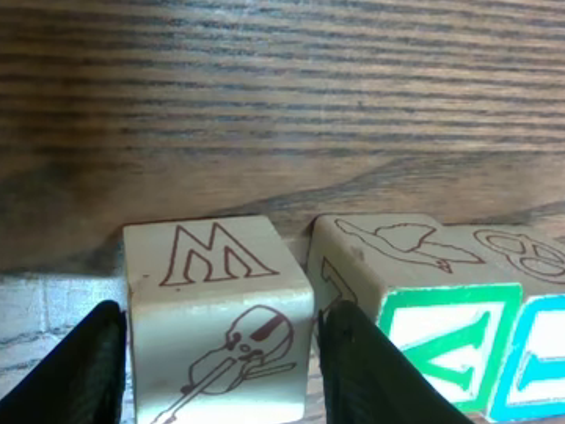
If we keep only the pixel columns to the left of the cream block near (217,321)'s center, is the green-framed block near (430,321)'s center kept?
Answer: no
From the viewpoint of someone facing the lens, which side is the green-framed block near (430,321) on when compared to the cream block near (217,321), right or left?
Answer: left
